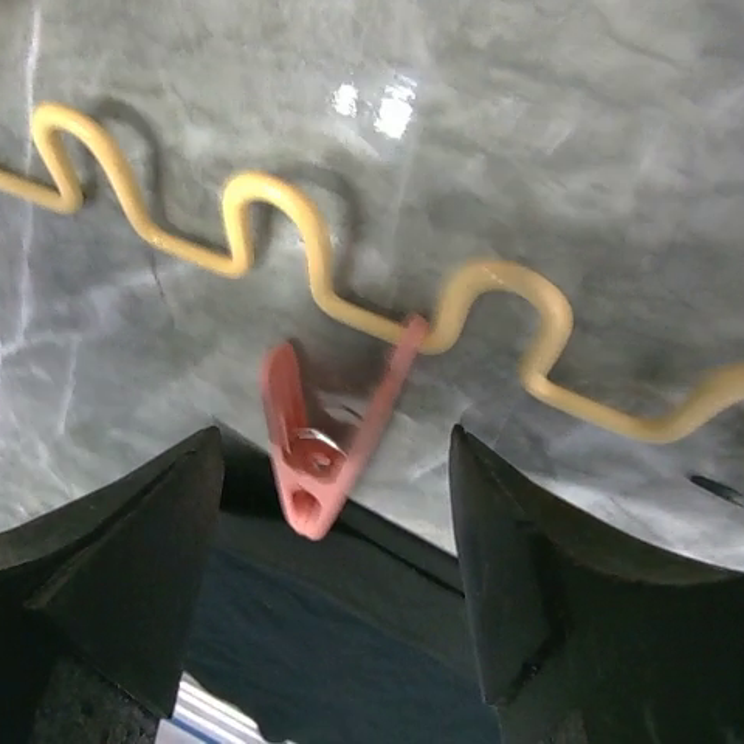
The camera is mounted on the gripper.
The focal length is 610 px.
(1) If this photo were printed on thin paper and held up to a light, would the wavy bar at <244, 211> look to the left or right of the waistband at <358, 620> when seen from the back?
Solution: right
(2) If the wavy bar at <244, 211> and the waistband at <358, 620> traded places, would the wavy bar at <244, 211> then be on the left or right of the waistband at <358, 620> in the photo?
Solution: right
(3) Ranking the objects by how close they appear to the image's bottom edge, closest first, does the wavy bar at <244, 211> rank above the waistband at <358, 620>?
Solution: no
